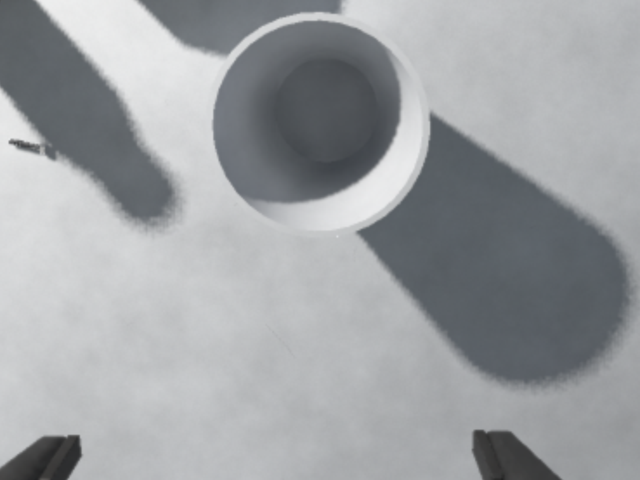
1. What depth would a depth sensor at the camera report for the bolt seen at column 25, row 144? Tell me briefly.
Looks like 38 centimeters.
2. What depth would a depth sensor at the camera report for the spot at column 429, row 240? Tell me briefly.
Looks like 39 centimeters.
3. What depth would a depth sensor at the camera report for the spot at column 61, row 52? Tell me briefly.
Looks like 37 centimeters.
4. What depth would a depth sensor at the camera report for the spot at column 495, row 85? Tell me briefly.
Looks like 36 centimeters.
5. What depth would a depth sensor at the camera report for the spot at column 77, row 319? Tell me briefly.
Looks like 41 centimeters.
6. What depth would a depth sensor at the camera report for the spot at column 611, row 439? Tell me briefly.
Looks like 41 centimeters.
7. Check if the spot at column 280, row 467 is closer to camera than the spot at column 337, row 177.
No
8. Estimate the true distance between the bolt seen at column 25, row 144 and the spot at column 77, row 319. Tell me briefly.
Close to 11 centimeters.
